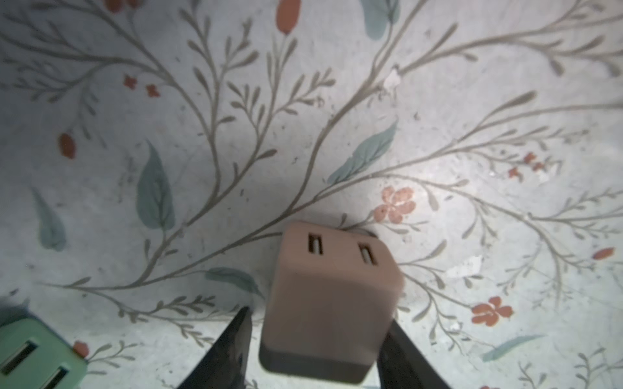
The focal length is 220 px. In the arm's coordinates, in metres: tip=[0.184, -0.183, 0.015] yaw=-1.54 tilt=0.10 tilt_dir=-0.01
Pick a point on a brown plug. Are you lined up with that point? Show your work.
Brown plug: pixel (330, 303)
Spot straight below the gripper: (310, 320)
Offset right in the image: about 0.006 m
Offset up in the image: about 0.029 m
Image right, in the arm's axes = (cos(yaw), sin(yaw)) = (cos(-1.54), sin(-1.54)) = (0.031, -1.000)
Image up, in the arm's axes = (-sin(yaw), cos(yaw)) = (1.000, 0.031)
Move = offset right * image right + offset up * image up = 0.006 * (0.031, -1.000) + 0.029 * (1.000, 0.031) = (0.029, -0.005) m
Target = tip + move = (0.184, -0.183) + (0.029, -0.005) = (0.213, -0.188) m
Length of the move = sqrt(0.029^2 + (-0.005)^2) = 0.029 m
Lined up (within 0.02 m)? 0.029 >= 0.02, so no
